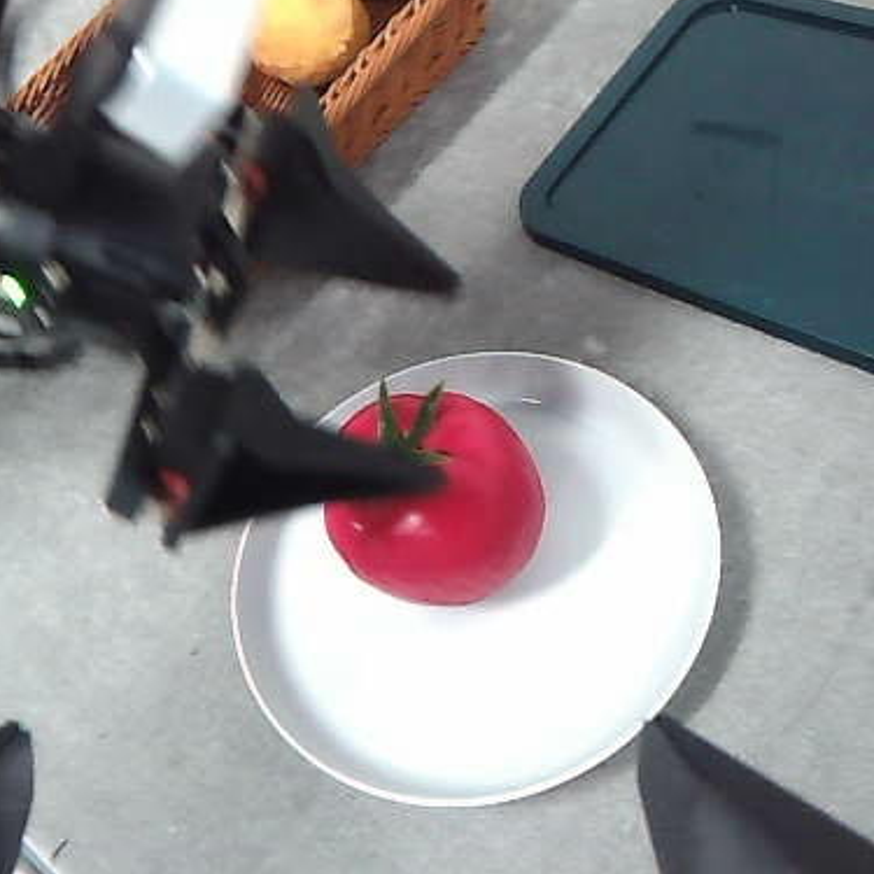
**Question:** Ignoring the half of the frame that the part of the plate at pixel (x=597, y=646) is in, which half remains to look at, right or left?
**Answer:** left

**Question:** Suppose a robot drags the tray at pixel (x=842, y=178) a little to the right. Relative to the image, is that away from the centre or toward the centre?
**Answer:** away from the centre

